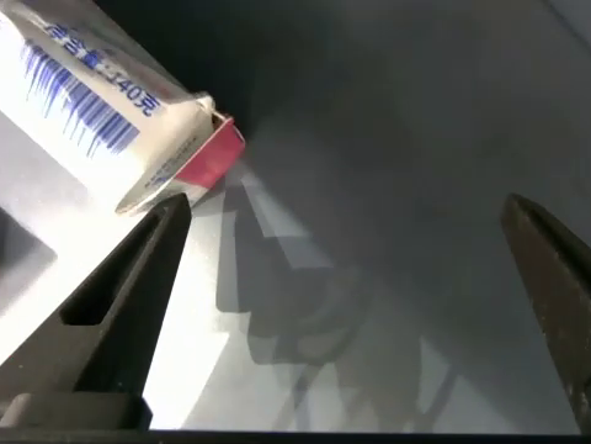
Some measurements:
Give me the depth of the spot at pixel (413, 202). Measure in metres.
0.178 meters
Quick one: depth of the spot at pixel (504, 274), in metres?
0.179 meters
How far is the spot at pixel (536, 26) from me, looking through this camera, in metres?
0.181 meters
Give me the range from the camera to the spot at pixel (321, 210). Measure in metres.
0.176 meters
